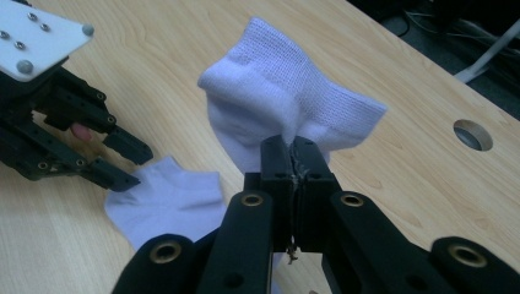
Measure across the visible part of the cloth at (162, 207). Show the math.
Actual size ≈ 9.1 cm
Edges: (118, 228), (219, 181)
Size in pixels = √((219 − 118)² + (228 − 181)²) = 111 px
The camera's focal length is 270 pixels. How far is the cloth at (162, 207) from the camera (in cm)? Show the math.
Depth = focal length × actual size / size in pixels = 270 × 9.1 / 111 = 22.1 cm
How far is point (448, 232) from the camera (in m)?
0.26
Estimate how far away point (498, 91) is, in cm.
138.1
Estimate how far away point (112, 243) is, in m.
0.22
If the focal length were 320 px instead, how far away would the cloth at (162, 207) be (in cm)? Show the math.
Depth = focal length × actual size / size in pixels = 320 × 9.1 / 111 = 26.2 cm
